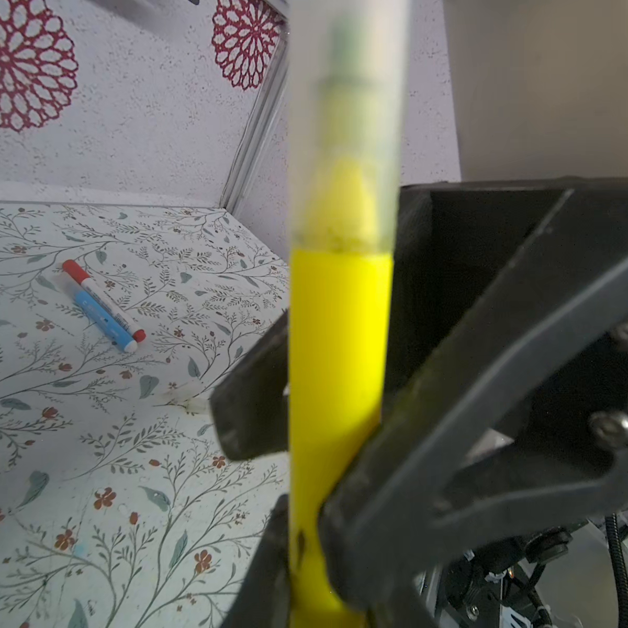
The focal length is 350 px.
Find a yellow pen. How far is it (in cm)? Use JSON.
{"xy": [350, 37], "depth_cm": 4.1}
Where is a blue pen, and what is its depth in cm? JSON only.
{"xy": [96, 312], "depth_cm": 41.8}
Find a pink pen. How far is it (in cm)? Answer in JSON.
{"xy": [71, 267], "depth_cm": 44.9}
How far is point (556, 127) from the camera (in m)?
0.09
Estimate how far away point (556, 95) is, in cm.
8.3
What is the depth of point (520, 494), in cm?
6.7
